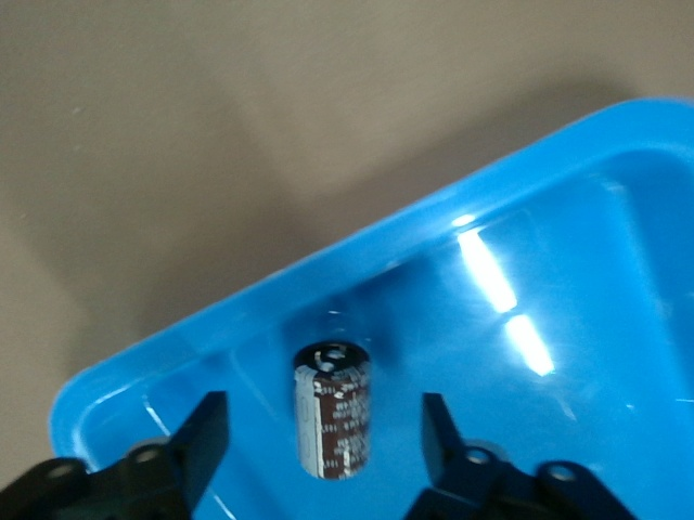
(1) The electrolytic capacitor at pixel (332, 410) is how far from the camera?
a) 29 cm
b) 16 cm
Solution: b
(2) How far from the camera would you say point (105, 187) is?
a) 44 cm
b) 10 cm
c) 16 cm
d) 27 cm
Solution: c
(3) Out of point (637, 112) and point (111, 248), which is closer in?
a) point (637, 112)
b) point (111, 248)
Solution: a
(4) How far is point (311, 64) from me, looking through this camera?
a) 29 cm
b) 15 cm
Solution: b
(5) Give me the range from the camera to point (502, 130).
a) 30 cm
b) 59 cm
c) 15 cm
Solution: c
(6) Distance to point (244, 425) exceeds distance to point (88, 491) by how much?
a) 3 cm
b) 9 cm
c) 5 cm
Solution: b
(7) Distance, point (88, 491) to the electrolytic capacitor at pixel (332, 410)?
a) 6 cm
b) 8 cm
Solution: b
